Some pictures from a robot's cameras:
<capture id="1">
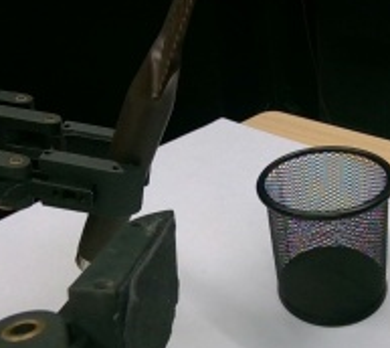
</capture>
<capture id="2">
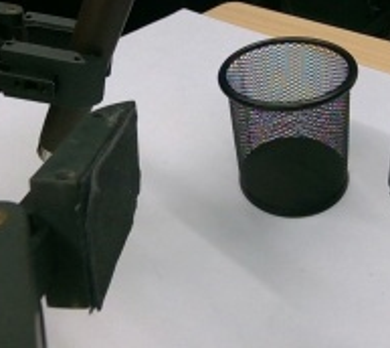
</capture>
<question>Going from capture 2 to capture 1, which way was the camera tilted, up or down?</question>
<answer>up</answer>
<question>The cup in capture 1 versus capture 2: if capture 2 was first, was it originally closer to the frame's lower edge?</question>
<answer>no</answer>
